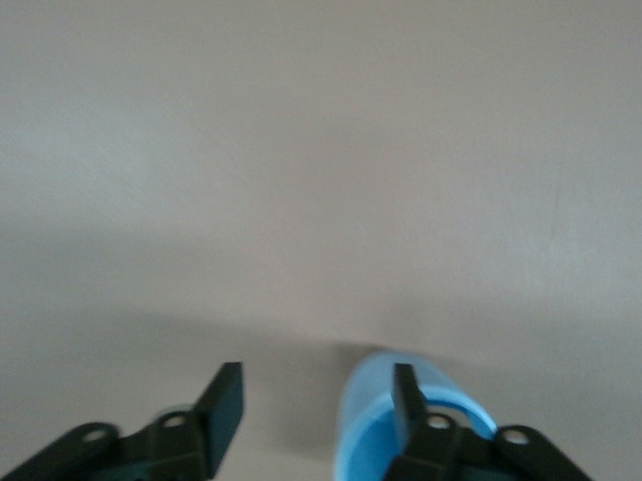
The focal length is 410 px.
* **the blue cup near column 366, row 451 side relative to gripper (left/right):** Right
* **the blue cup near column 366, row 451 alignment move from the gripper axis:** 0.022 m right and 0.041 m down
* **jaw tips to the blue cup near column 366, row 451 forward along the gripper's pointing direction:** 0.029 m
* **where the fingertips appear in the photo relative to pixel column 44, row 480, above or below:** Above
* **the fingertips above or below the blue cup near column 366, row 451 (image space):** Above
